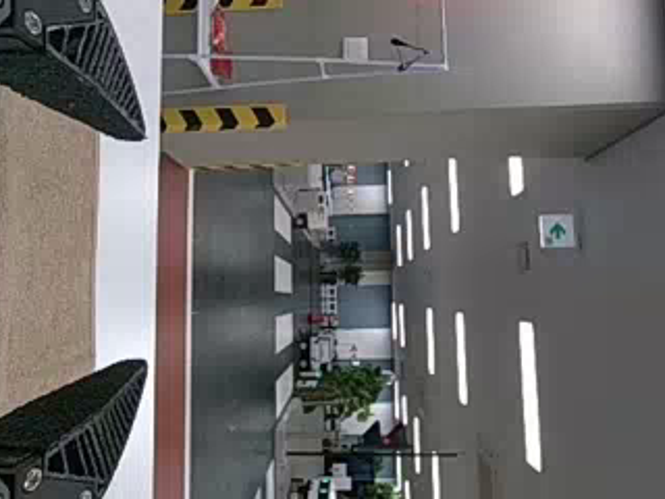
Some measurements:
- How far apart, point to point, are pixel (547, 252) and pixel (437, 42)?
(A) 3.6 m
(B) 6.1 m
(C) 2.1 m
(D) 10.3 m
- C
- How far apart, point to point, are pixel (177, 250) and pixel (643, 229)?
(A) 12.9 m
(B) 6.0 m
(C) 2.8 m
(D) 1.3 m
- C
- How far apart, point to point, are pixel (221, 414) and pixel (343, 265)?
(A) 7.0 m
(B) 1.0 m
(C) 3.7 m
(D) 2.0 m
- A
- Checking: how far is pixel (221, 414) from my camera right now?
(A) 7.2 m
(B) 24.5 m
(C) 3.9 m
(D) 13.3 m
- C
- What's the distance to pixel (643, 229) from the camera position?
(A) 2.4 m
(B) 0.8 m
(C) 1.4 m
- A
- How much further away from here is pixel (476, 406) than pixel (177, 250)?
(A) 2.7 m
(B) 0.6 m
(C) 1.3 m
(D) 0.3 m
- A
